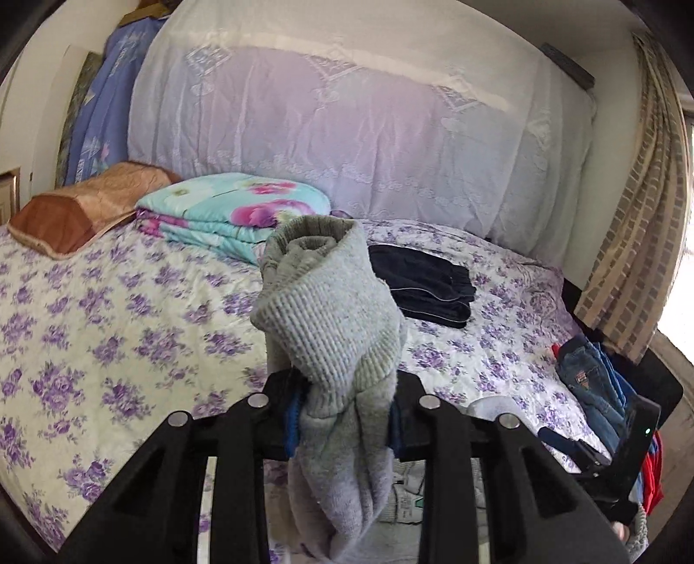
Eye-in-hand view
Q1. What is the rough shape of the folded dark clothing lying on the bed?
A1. Roughly rectangular

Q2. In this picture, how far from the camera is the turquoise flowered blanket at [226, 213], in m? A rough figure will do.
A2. It's 0.51 m away.

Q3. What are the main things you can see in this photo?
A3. A bed with several folded fabrics and clothes on it, a curtain, and a gripper holding a grey garment.

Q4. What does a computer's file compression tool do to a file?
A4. Makes it take less storage space

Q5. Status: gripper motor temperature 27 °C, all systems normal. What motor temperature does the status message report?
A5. The gripper motor temperature is reported as 27 °C.

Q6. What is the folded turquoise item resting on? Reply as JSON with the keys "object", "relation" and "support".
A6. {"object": "folded turquoise item", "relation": "on", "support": "bed"}

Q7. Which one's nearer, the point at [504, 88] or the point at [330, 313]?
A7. The point at [330, 313], by the look of it.

